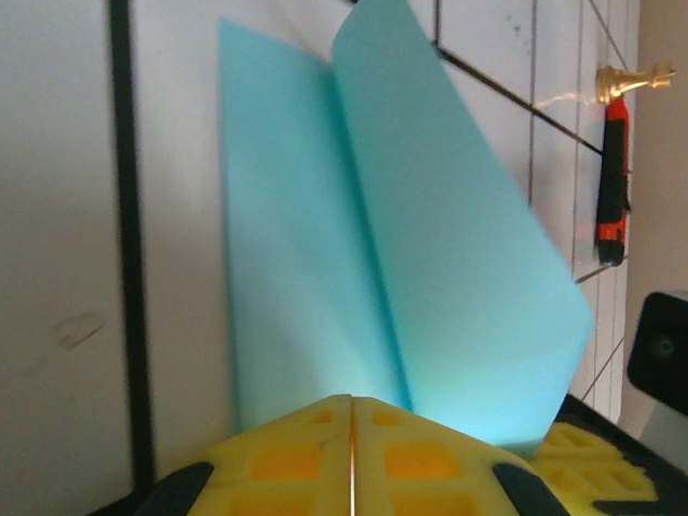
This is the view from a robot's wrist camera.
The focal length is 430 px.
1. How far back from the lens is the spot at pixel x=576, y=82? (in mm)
286 mm
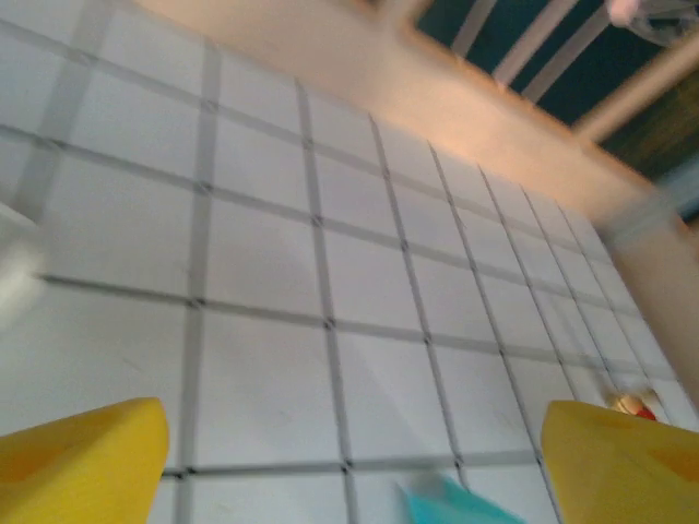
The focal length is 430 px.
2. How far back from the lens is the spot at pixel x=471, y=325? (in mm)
422 mm
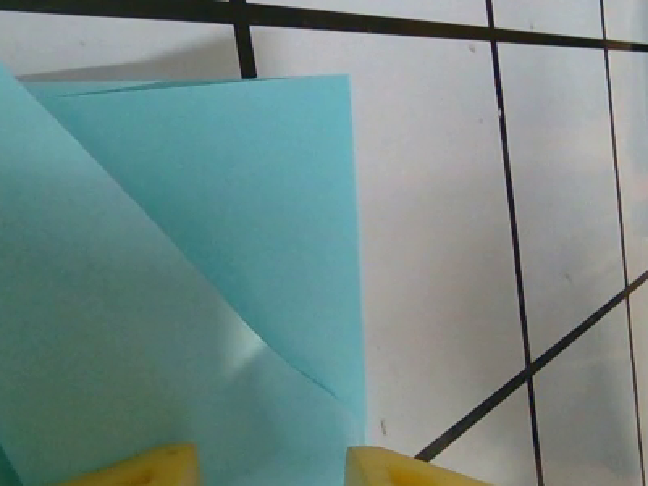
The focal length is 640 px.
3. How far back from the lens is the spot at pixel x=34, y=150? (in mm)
76 mm
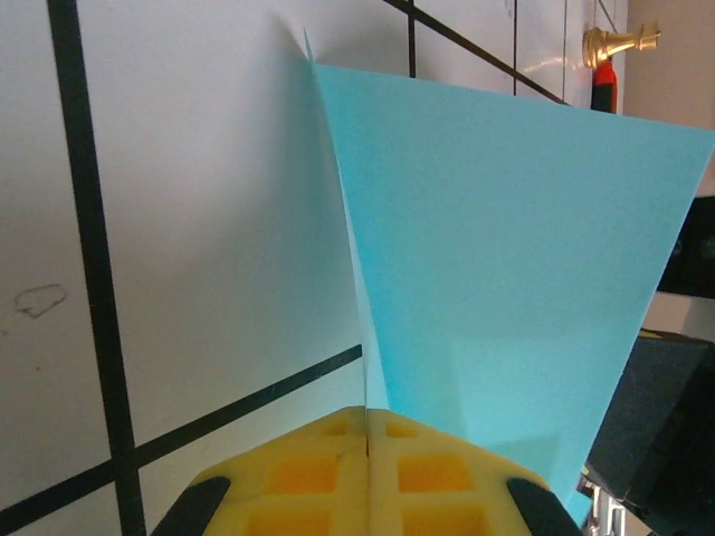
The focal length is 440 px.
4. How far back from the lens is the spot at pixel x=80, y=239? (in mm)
67 mm
